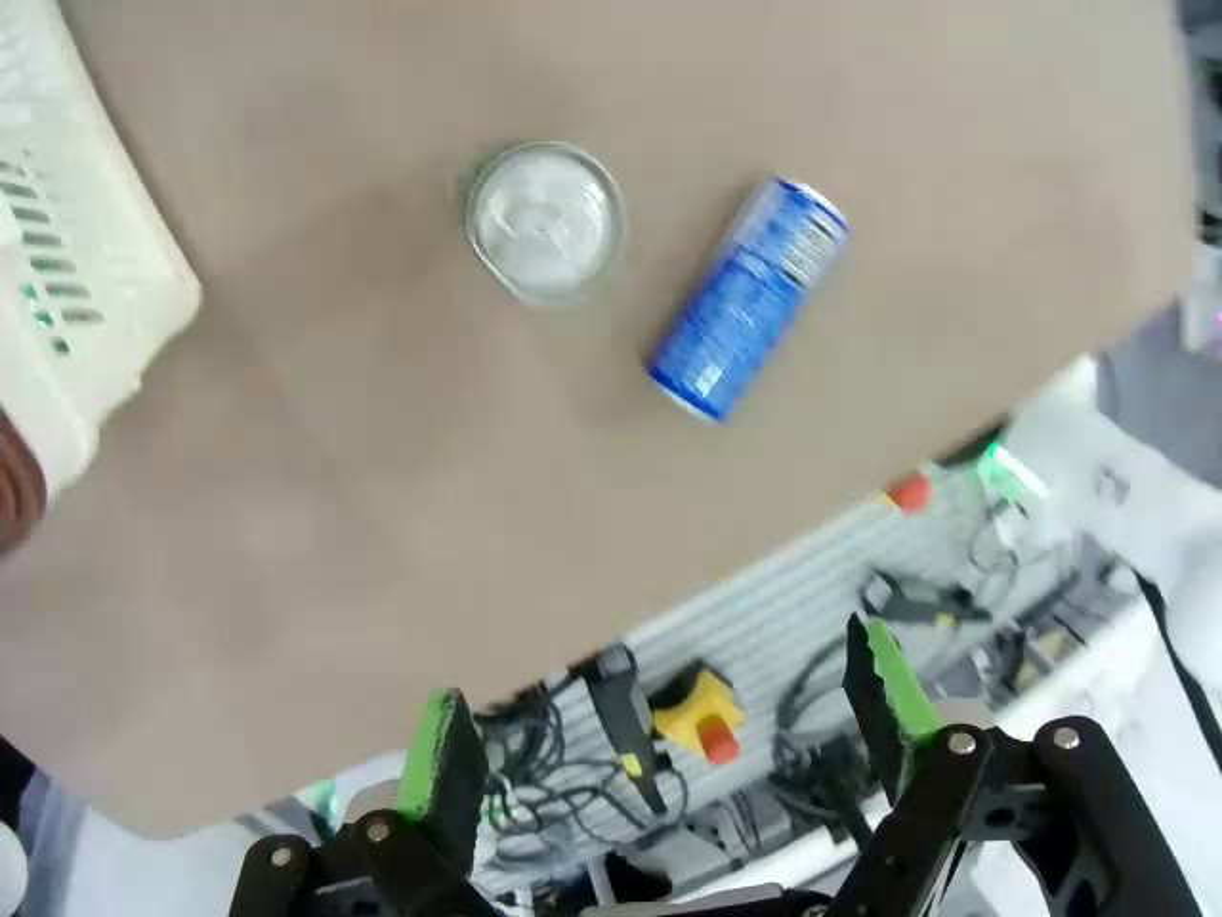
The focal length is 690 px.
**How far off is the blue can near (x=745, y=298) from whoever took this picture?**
~34.7 cm.

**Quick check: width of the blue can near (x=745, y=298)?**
~5.5 cm.

